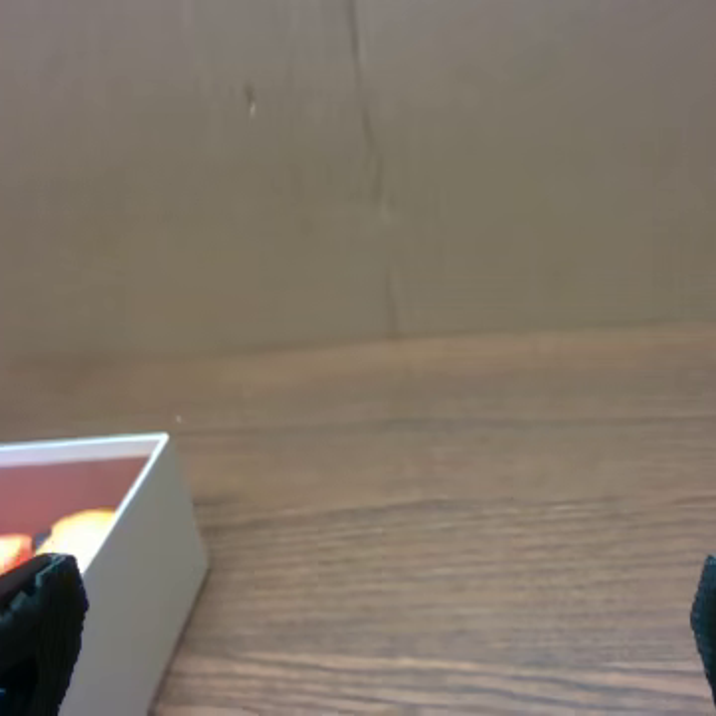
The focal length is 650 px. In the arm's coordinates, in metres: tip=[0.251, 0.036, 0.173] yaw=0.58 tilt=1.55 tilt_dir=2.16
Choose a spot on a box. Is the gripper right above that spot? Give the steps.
Box: pixel (148, 537)
Spot straight below the gripper: below the picture
Offset right in the picture ~ -0.130 m
Offset up in the picture ~ 0.166 m
Picture right, in the arm's axes = (cos(yaw), sin(yaw)) = (cos(0.58), sin(0.58)) = (0.836, 0.548)
Picture up, in the arm's axes = (-sin(yaw), cos(yaw)) = (-0.548, 0.836)
Move = offset right * picture right + offset up * picture up = -0.130 * (0.836, 0.548) + 0.166 * (-0.548, 0.836) = (-0.200, 0.068) m
Goal = tip + move = (0.251, 0.036) + (-0.200, 0.068) = (0.051, 0.104) m
Distance to move = sqrt((-0.200)**2 + 0.068**2) = 0.211 m
Lined up (within 0.02 m)? 0.211 >= 0.02, so no
